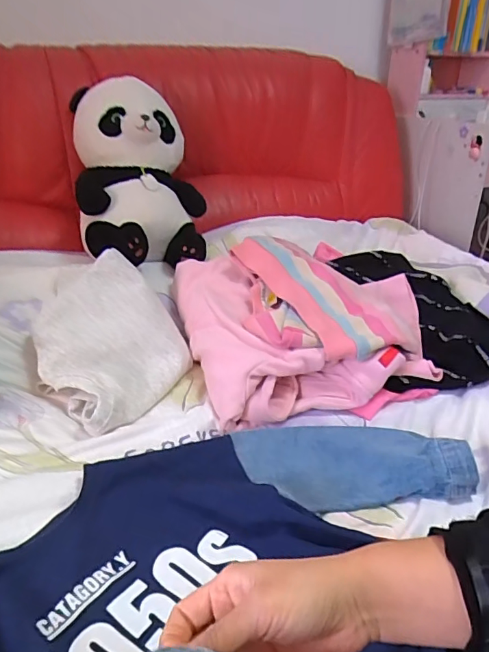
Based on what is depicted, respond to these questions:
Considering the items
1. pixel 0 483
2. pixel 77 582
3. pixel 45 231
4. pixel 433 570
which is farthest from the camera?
pixel 45 231

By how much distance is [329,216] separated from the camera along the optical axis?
58.91 inches

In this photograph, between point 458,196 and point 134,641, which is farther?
point 458,196

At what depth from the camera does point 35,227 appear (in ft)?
3.538

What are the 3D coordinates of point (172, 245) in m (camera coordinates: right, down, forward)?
(-0.156, -0.174, 1.030)

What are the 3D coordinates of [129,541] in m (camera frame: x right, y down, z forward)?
(-0.124, 0.231, 0.511)

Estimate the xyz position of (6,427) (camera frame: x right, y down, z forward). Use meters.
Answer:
(-0.341, 0.145, 0.683)

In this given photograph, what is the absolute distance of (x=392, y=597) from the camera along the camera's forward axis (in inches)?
11.08

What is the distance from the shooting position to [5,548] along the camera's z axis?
0.510 metres

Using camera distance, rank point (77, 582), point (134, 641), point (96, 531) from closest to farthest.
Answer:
point (134, 641) → point (77, 582) → point (96, 531)

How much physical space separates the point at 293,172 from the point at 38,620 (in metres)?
1.535

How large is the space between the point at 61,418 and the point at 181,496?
26.4cm

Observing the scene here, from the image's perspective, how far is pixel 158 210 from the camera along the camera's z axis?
39.46 inches

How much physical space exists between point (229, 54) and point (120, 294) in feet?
2.533

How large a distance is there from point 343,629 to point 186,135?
132.0 cm

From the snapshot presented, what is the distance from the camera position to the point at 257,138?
1508mm

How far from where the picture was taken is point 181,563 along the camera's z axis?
0.493m

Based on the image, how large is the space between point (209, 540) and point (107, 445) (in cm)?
20.7

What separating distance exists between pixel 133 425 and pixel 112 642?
0.970 feet

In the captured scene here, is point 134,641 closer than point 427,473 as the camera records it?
Yes

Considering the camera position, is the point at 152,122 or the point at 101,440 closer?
the point at 101,440

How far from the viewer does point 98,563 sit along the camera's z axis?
490 mm

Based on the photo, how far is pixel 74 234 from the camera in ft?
3.585
